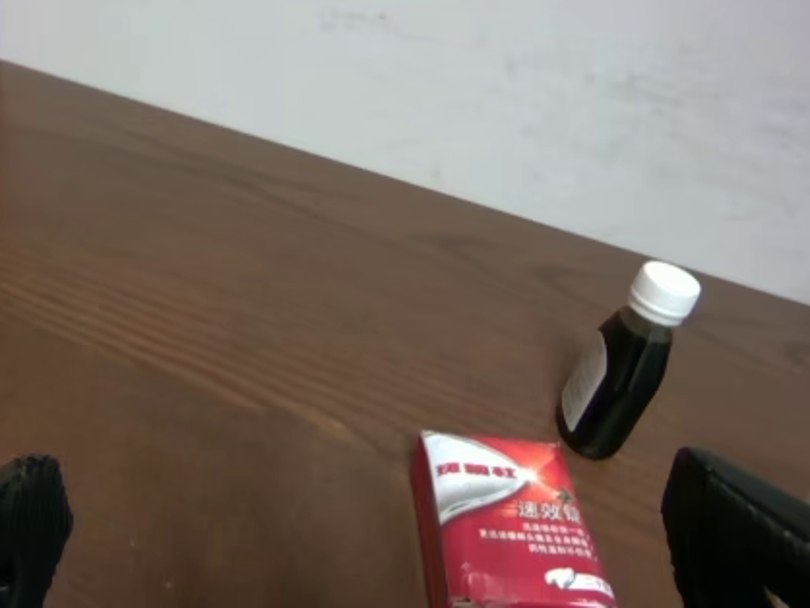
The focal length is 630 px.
### Out of the dark bottle and the white cap @ (663,289), which is bigger in real life?
The dark bottle.

### Relative to the white cap @ (663,289), which way is the small red carton @ (508,543) in the photo: right or left?
Left.

### The white cap @ (663,289) is the goal: which vertical direction on screen gets the small red carton @ (508,543) there?
Up.

### From the dark bottle, which vertical direction in the image leads to the small red carton @ (508,543)? Say up or down.
Down.

